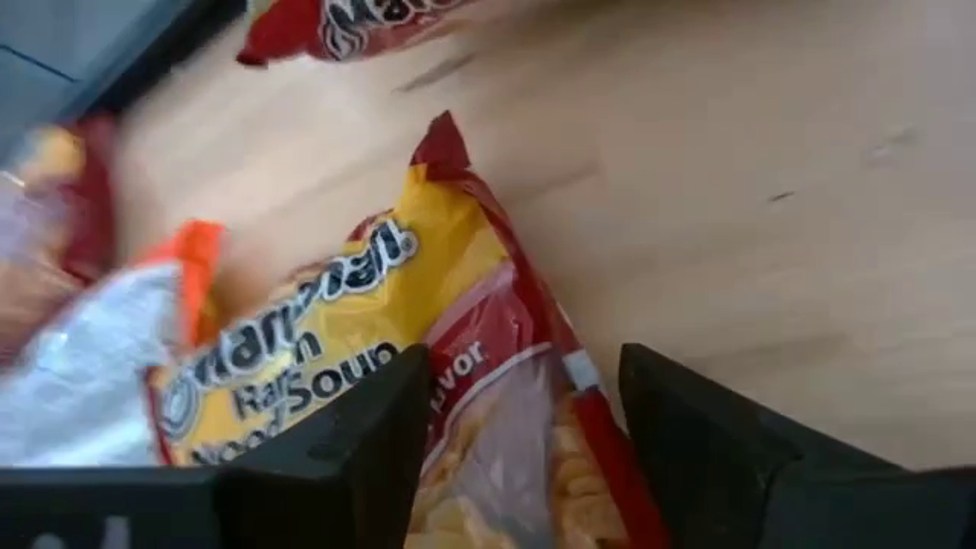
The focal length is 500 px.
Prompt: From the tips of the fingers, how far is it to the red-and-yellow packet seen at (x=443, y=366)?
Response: 0.020 meters.

